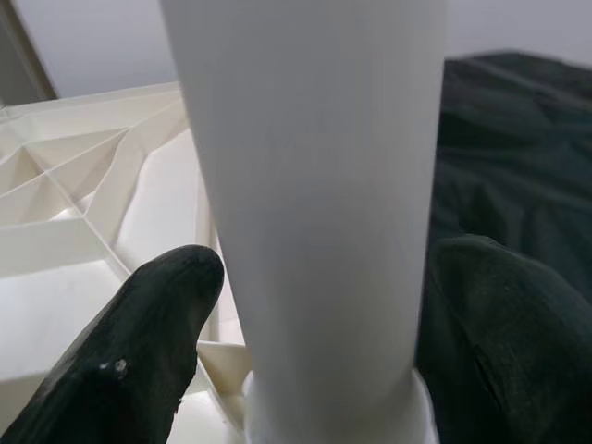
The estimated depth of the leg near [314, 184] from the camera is 57 mm.
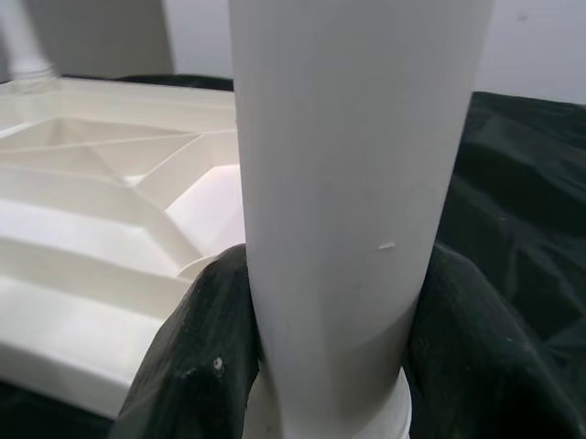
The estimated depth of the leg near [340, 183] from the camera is 54 mm.
